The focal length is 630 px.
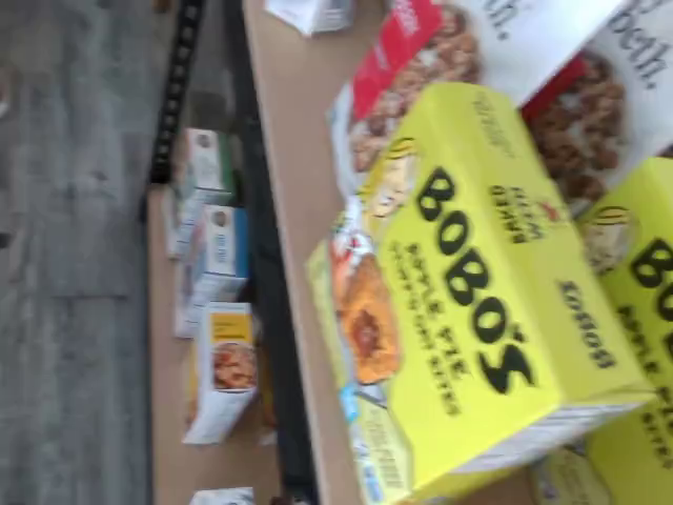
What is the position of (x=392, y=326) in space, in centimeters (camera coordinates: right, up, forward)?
(2.2, -2.9, 29.7)

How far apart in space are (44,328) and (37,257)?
0.478 feet

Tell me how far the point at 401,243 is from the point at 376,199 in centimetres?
3.2

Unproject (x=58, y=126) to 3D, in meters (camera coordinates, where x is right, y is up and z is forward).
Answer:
(-0.589, 0.281, 1.311)

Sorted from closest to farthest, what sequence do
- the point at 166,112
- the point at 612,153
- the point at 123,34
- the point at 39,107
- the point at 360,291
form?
the point at 360,291 → the point at 612,153 → the point at 166,112 → the point at 39,107 → the point at 123,34

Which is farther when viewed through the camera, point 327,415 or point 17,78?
point 17,78

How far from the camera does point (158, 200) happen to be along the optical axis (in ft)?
3.90

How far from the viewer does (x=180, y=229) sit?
1040 mm

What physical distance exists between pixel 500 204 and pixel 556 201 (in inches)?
1.08

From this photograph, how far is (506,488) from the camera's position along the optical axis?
1.166 ft

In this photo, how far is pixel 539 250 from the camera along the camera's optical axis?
0.792 feet

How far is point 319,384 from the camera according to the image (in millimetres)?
350

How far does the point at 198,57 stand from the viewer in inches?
58.57

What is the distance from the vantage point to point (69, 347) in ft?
3.46

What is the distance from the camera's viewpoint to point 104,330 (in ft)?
3.57

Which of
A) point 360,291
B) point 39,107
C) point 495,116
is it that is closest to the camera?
point 495,116

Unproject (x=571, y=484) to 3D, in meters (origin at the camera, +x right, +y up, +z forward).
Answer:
(0.119, -0.116, 0.336)

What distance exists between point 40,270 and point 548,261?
1067 mm

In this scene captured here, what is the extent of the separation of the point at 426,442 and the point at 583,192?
0.680 feet

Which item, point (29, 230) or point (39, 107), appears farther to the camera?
point (39, 107)

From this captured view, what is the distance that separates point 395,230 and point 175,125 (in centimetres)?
89.0

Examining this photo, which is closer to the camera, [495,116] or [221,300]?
[495,116]

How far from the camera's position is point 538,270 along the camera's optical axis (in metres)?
0.24
